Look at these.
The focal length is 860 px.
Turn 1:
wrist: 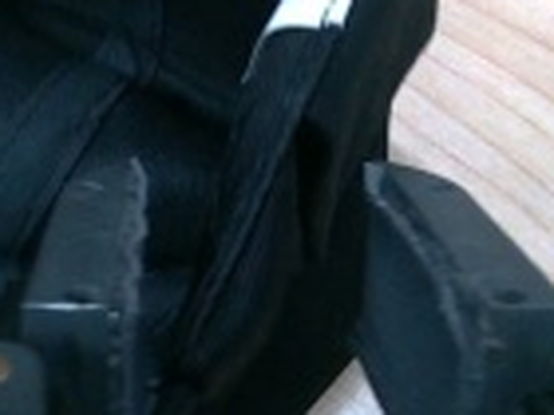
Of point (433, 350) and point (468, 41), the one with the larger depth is point (468, 41).
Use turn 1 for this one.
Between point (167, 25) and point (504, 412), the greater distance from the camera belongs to point (167, 25).
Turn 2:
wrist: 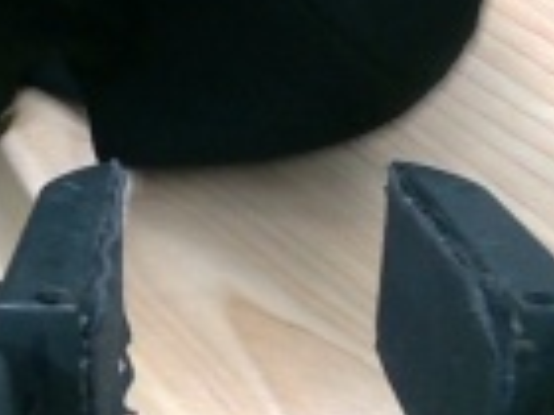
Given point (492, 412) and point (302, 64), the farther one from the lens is point (302, 64).
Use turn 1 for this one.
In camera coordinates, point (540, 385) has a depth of 0.08 meters.
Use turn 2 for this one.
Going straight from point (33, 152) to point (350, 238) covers 0.09 meters.
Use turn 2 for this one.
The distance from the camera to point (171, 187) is 0.23 meters.
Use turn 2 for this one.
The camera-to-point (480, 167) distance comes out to 0.23 meters.
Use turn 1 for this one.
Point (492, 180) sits 0.18 meters from the camera.
